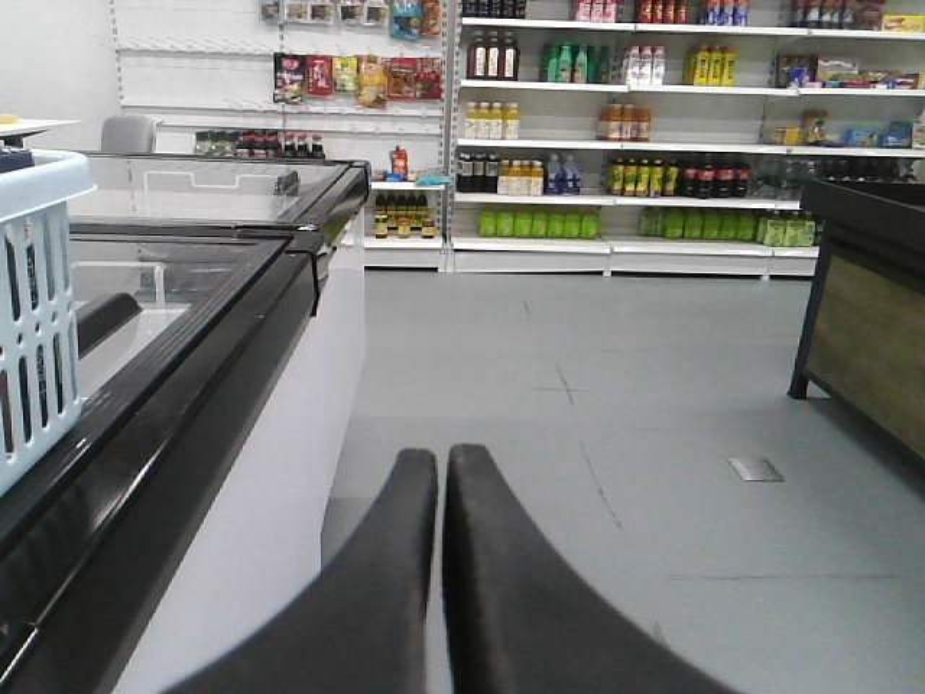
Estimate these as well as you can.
What lateral correction lines the TCP up with the light blue slotted basket at x=36, y=311, in centimetres? Answer not visible if you can't see it. left 20 cm
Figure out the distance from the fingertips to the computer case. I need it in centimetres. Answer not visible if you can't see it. not visible
